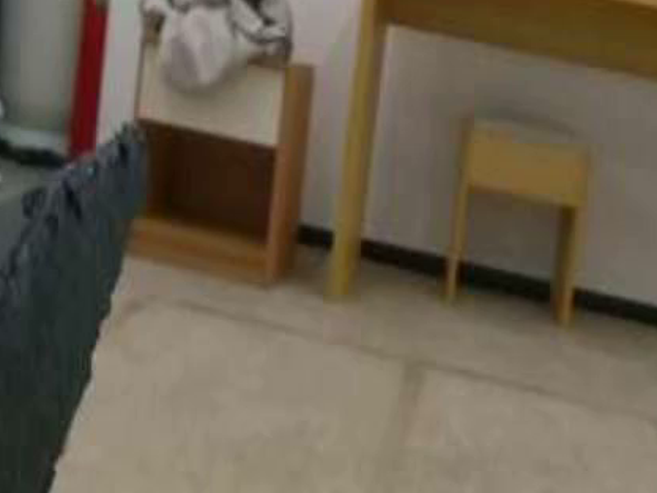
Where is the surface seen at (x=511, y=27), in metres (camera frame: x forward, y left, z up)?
(2.114, -0.521, 0.468)

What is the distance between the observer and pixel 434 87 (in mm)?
2298

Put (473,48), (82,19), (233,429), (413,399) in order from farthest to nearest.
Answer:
(82,19)
(473,48)
(413,399)
(233,429)

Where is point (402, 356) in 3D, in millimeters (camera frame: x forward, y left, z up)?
(1685, -165, -177)

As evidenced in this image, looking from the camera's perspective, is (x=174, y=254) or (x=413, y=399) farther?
(x=174, y=254)

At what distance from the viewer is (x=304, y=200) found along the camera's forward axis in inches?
94.94

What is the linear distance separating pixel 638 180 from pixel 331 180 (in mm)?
929

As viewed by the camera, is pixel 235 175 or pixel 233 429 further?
pixel 235 175

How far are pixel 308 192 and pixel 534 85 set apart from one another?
739mm

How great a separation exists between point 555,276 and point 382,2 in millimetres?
789

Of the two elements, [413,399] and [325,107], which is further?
[325,107]

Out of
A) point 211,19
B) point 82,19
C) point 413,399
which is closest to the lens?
point 413,399

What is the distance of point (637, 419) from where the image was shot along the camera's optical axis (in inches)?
61.13

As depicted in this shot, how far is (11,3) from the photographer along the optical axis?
2.72 metres

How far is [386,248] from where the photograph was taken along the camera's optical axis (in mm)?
2366

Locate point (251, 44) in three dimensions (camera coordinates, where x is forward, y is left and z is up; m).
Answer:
(1.860, 0.184, 0.370)

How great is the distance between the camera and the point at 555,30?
2.09m

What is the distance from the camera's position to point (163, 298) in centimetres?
177.2

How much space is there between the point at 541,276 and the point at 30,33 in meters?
1.82

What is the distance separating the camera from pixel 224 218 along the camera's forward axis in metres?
2.19

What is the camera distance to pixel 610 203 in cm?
221.7

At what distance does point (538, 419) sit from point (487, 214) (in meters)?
0.86

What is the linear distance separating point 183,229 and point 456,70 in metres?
0.88
